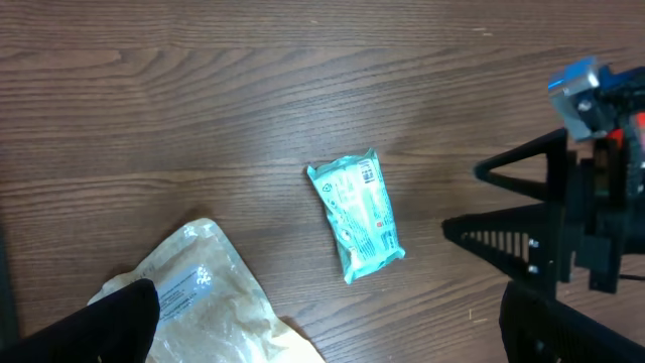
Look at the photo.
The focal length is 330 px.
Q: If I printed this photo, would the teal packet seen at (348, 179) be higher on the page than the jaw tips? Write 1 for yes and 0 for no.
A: 1
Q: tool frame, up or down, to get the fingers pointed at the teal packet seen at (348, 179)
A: down
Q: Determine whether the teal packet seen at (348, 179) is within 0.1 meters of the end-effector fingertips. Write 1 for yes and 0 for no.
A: 0
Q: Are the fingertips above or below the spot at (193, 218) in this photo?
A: below
